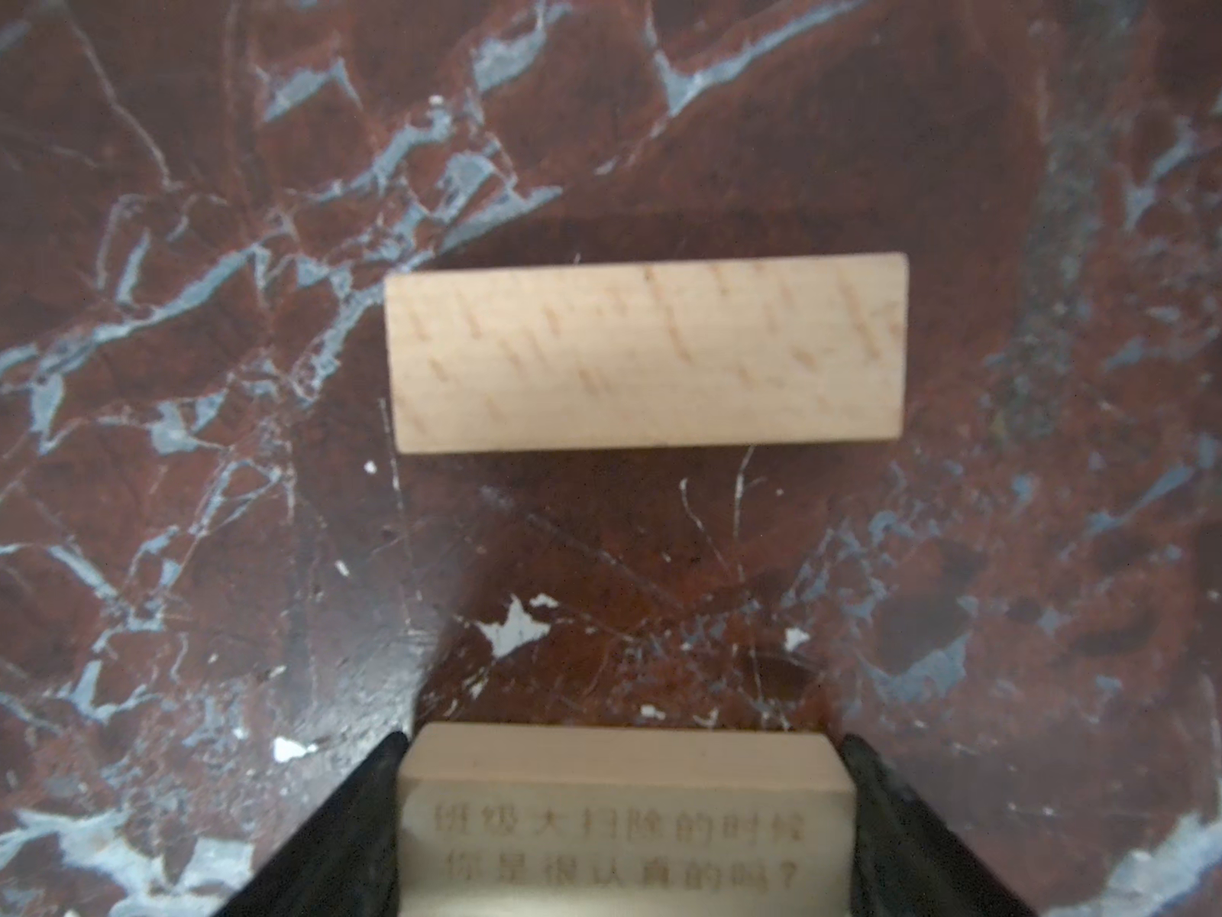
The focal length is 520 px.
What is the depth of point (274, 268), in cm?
8.9
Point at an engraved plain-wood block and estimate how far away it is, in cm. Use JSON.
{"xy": [551, 819], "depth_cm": 8.2}
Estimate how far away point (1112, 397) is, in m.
0.089
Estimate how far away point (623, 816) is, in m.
0.082
